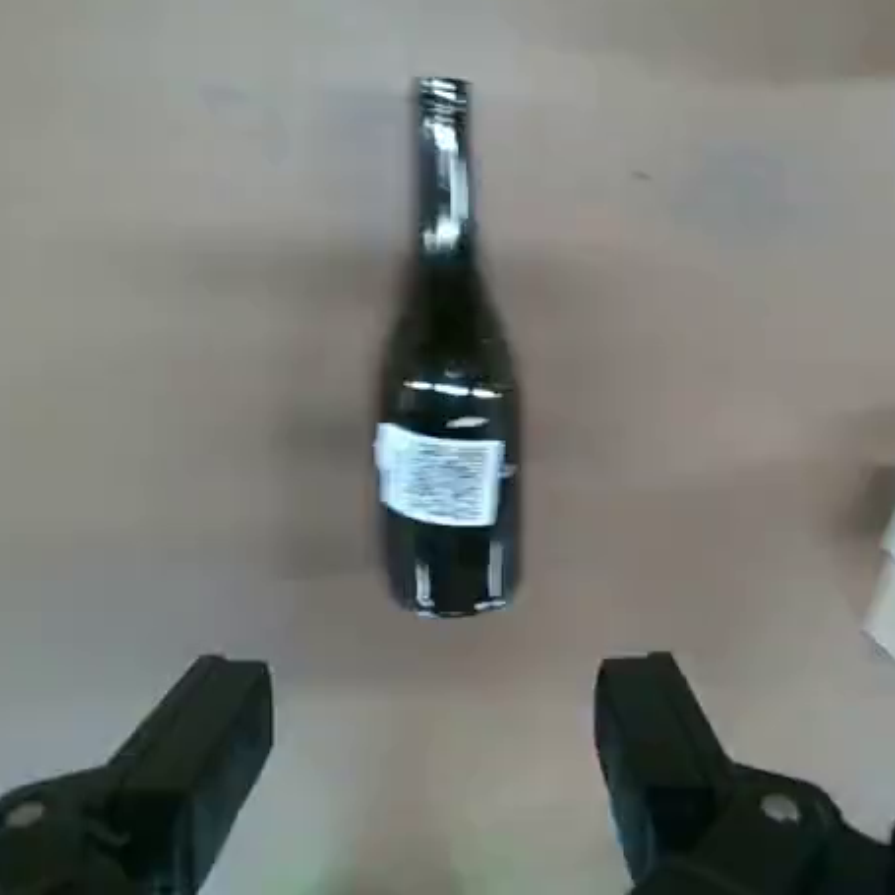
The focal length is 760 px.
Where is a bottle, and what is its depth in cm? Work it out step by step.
Pixel: (449, 421)
Opposite edges: (447, 79), (447, 616)
Size in the image = 616 - 79 = 537 px
Actual size ≈ 29.3 cm
Distance from the camera = focal length * actual size / size in the image = 760 * 29.3 / 537 = 41.5 cm
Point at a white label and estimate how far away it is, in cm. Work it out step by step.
Pixel: (435, 480)
Opposite edges: (378, 468), (499, 487)
Size in the image = sqrt((499 - 378)^2 + (487 - 468)^2) = 122 px
Actual size ≈ 6.8 cm
Distance from the camera = focal length * actual size / size in the image = 760 * 6.8 / 122 = 42.4 cm
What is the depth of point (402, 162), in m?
0.43
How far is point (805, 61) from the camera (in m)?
0.45
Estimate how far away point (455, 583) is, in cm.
44.1
